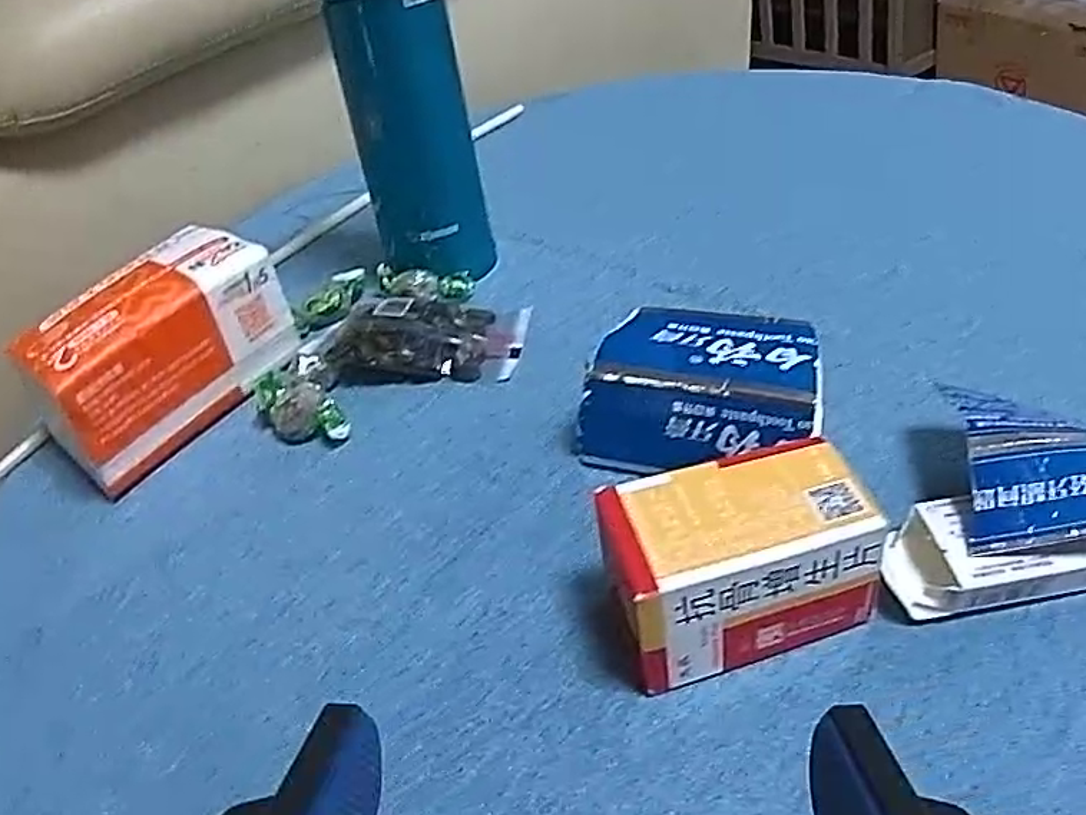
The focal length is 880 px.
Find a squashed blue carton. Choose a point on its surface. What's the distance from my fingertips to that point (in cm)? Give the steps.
Where the fingertips would meet: at (587, 726), depth ≈ 13.1 cm
Squashed blue carton: at (707, 388), depth ≈ 32.9 cm
Ahead = object depth - fingertip depth = 32.9 - 13.1 = 19.8 cm
Right of the fingertips ≈ 4.5 cm
Down from the fingertips ≈ -7.6 cm
Straight-line distance = √(ahead² + right² + down²) = √(19.8² + 4.5² + (-7.6)²) = 21.7 cm
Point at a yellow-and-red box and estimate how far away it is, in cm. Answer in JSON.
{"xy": [741, 552], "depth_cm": 25.6}
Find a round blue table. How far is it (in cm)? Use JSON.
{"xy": [1020, 202], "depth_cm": 50.2}
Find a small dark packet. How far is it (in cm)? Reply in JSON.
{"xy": [419, 345], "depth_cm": 42.2}
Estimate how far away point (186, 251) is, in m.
0.407
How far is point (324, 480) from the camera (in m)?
0.377
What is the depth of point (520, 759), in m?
0.268
